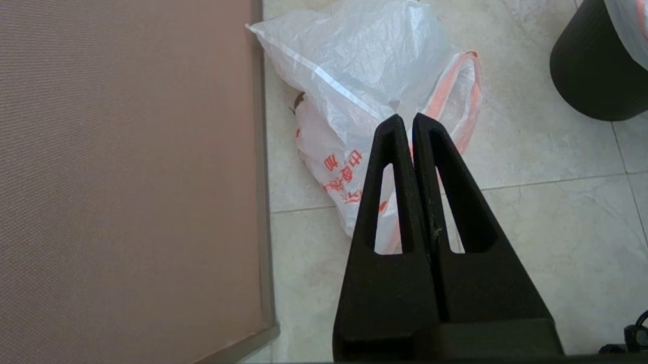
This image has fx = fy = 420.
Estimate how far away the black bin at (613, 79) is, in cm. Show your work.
Physical size ≈ 18.0 cm
Edge pixels: (567, 26), (641, 112)
Size in the image = √((641 - 567)² + (112 - 26)²) = 113 px
Depth = focal length · physical size / size in the image = 420 · 18.0 / 113 = 66.9 cm
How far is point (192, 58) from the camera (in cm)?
46.8
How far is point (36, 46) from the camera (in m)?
0.27
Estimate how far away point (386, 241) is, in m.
0.54
